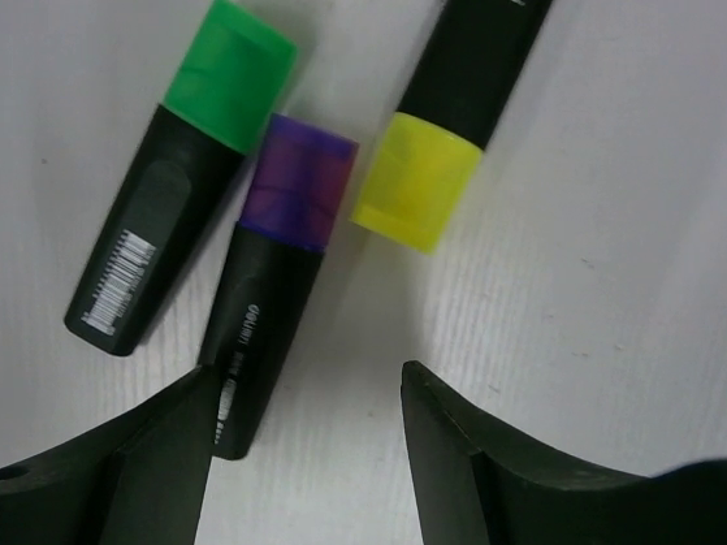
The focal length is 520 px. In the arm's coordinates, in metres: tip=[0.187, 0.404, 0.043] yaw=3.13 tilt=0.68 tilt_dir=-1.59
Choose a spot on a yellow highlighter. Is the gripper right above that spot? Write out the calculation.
Yellow highlighter: at (450, 108)
Spot straight below the gripper: (311, 358)
Gap right in the image ≈ 0.039 m
Gap up in the image ≈ 0.072 m
Image right, in the arm's axes = (cos(yaw), sin(yaw)) = (cos(3.13), sin(3.13)) = (-1.000, 0.012)
Image up, in the arm's axes = (-sin(yaw), cos(yaw)) = (-0.012, -1.000)
Move = gap right * image right + gap up * image up = 0.039 * (-1.000, 0.012) + 0.072 * (-0.012, -1.000) = (-0.040, -0.072) m
Target = tip + move = (0.187, 0.404) + (-0.040, -0.072) = (0.147, 0.332) m
Distance to move = sqrt((-0.040)^2 + (-0.072)^2) = 0.082 m
Lined up (within 0.02 m)? 0.082 >= 0.02, so no
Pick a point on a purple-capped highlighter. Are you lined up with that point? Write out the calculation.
Purple-capped highlighter: at (303, 168)
Spot straight below the gripper: (311, 358)
Gap right in the image ≈ -0.001 m
Gap up in the image ≈ 0.058 m
Image right, in the arm's axes = (cos(yaw), sin(yaw)) = (cos(3.13), sin(3.13)) = (-1.000, 0.012)
Image up, in the arm's axes = (-sin(yaw), cos(yaw)) = (-0.012, -1.000)
Move = gap right * image right + gap up * image up = -0.001 * (-1.000, 0.012) + 0.058 * (-0.012, -1.000) = (0.000, -0.058) m
Target = tip + move = (0.187, 0.404) + (0.000, -0.058) = (0.187, 0.346) m
Distance to move = sqrt(0.000^2 + (-0.058)^2) = 0.058 m
Lined up (within 0.02 m)? 0.058 >= 0.02, so no
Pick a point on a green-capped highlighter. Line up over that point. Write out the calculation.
Green-capped highlighter: at (211, 116)
Spot straight below the gripper: (311, 358)
Gap right in the image ≈ -0.024 m
Gap up in the image ≈ 0.072 m
Image right, in the arm's axes = (cos(yaw), sin(yaw)) = (cos(3.13), sin(3.13)) = (-1.000, 0.012)
Image up, in the arm's axes = (-sin(yaw), cos(yaw)) = (-0.012, -1.000)
Move = gap right * image right + gap up * image up = -0.024 * (-1.000, 0.012) + 0.072 * (-0.012, -1.000) = (0.023, -0.072) m
Target = tip + move = (0.187, 0.404) + (0.023, -0.072) = (0.210, 0.332) m
Distance to move = sqrt(0.023^2 + (-0.072)^2) = 0.076 m
Lined up already (within 0.02 m)? 0.076 >= 0.02, so no
